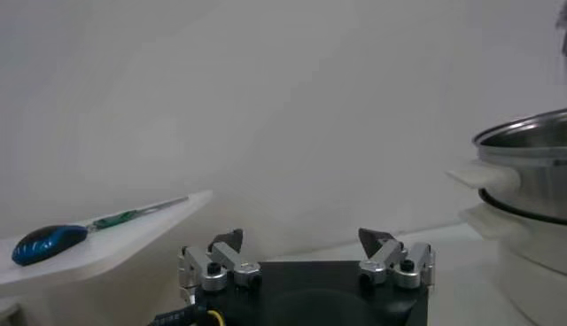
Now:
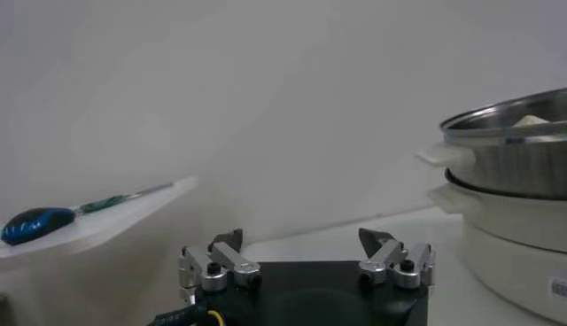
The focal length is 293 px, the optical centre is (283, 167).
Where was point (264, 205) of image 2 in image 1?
[280, 219]
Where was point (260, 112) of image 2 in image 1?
[276, 124]
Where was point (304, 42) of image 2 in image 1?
[322, 53]
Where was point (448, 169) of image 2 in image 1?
[484, 189]
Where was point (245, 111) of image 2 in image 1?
[261, 123]
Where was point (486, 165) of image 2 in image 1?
[532, 187]
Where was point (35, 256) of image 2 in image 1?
[48, 279]
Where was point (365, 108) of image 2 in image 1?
[385, 120]
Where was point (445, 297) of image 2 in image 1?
out of view
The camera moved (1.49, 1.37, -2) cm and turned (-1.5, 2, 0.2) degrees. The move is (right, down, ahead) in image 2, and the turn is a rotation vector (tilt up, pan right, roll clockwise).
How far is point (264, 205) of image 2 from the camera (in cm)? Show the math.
Match in image 1: (280, 219)
Lens distortion: small
Corrected for the turn = (280, 219) rotated by (1.5, -2, -0.2) degrees = (270, 211)
Shift in x = 270 − 264 = 6 px, too small to triangulate
Depth ≈ 72.8 cm
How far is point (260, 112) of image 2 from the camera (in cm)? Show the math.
Match in image 1: (276, 124)
Lens distortion: small
Corrected for the turn = (276, 124) rotated by (1.5, -2, -0.2) degrees = (266, 116)
Shift in x = 266 − 260 = 6 px, too small to triangulate
Depth ≈ 68.0 cm
